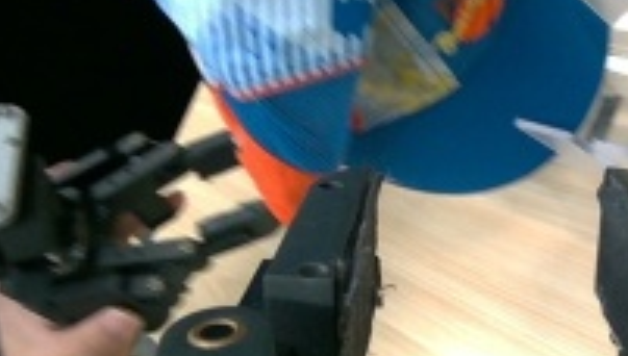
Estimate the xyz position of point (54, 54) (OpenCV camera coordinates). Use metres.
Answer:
(-0.410, -0.200, 1.179)

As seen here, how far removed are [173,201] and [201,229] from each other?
62 millimetres

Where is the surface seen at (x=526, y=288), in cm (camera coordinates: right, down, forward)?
(10.5, 5.5, 32.2)

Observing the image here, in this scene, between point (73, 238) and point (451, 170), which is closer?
point (451, 170)

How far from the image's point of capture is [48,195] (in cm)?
34.6

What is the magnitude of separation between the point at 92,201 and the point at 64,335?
0.219ft

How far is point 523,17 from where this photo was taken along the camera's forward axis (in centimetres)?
25.4

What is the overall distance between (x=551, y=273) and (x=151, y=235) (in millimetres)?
221

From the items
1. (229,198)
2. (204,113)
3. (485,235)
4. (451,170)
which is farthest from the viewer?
(204,113)

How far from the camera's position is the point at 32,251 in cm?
33.7

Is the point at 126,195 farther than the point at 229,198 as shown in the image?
No

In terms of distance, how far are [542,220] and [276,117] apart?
19.9 cm

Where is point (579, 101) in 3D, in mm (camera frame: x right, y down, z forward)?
(123, -36, 300)

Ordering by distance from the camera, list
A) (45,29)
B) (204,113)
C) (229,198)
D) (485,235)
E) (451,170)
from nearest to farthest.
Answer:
(451,170) → (485,235) → (229,198) → (204,113) → (45,29)

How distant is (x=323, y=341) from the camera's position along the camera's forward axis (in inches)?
2.97

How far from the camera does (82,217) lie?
1.183ft

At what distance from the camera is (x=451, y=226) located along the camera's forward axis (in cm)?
36.9

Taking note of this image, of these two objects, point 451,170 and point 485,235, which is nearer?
point 451,170

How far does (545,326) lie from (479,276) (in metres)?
0.05

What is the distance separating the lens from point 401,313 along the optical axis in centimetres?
37.6

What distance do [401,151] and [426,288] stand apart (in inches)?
4.87

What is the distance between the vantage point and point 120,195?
37.0 centimetres

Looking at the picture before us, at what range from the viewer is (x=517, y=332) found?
12.53 inches
